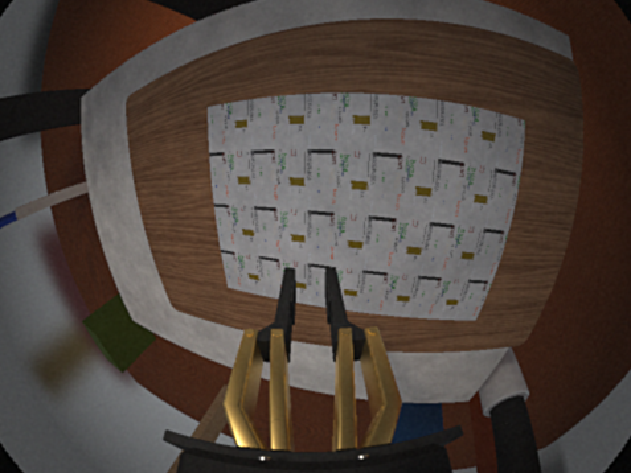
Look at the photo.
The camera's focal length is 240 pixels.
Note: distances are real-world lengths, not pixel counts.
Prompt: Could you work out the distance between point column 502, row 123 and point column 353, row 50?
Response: Roughly 13.7cm

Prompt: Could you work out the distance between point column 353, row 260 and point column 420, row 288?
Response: Roughly 7.3cm

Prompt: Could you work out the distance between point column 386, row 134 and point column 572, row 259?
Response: Roughly 138.0cm

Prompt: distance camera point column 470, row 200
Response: Roughly 16.9cm

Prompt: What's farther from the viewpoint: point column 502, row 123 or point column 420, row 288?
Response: Point column 420, row 288

